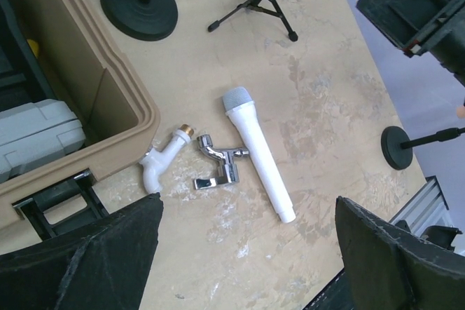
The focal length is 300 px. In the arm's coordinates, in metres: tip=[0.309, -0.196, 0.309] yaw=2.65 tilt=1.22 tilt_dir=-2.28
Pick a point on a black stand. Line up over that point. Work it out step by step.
Black stand: pixel (139, 8)
Going straight down, the gripper lands at: (136, 231)
Error right in the image: about -0.044 m
Error up in the image: about 0.312 m
Image right, in the arm's axes = (cos(yaw), sin(yaw)) = (cos(2.65), sin(2.65)) = (-0.882, 0.472)
Image up, in the arm's axes = (-sin(yaw), cos(yaw)) = (-0.472, -0.882)
Move = error right * image right + error up * image up = -0.044 * (-0.882, 0.472) + 0.312 * (-0.472, -0.882) = (-0.108, -0.296) m
New position = tip + move = (0.309, -0.196) + (-0.108, -0.296) = (0.201, -0.492) m
Length of the move = sqrt((-0.108)^2 + (-0.296)^2) = 0.315 m
Lined up before moving (within 0.02 m)? 0.315 >= 0.02, so no
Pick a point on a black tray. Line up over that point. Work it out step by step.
Black tray: pixel (5, 83)
Going straight down, the gripper lands at: (136, 231)
Error right in the image: about -0.154 m
Error up in the image: about 0.134 m
Image right, in the arm's axes = (cos(yaw), sin(yaw)) = (cos(2.65), sin(2.65)) = (-0.882, 0.472)
Image up, in the arm's axes = (-sin(yaw), cos(yaw)) = (-0.472, -0.882)
Move = error right * image right + error up * image up = -0.154 * (-0.882, 0.472) + 0.134 * (-0.472, -0.882) = (0.073, -0.191) m
New position = tip + move = (0.309, -0.196) + (0.073, -0.191) = (0.382, -0.387) m
Length of the move = sqrt(0.073^2 + (-0.191)^2) = 0.204 m
Lined up before moving (within 0.02 m)? 0.204 >= 0.02, so no
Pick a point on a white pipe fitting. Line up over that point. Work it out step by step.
White pipe fitting: pixel (156, 161)
Going straight down, the gripper lands at: (136, 231)
Error right in the image: about 0.008 m
Error up in the image: about 0.088 m
Image right, in the arm's axes = (cos(yaw), sin(yaw)) = (cos(2.65), sin(2.65)) = (-0.882, 0.472)
Image up, in the arm's axes = (-sin(yaw), cos(yaw)) = (-0.472, -0.882)
Move = error right * image right + error up * image up = 0.008 * (-0.882, 0.472) + 0.088 * (-0.472, -0.882) = (-0.049, -0.074) m
New position = tip + move = (0.309, -0.196) + (-0.049, -0.074) = (0.260, -0.270) m
Length of the move = sqrt((-0.049)^2 + (-0.074)^2) = 0.089 m
Lined up before moving (within 0.02 m)? 0.089 >= 0.02, so no
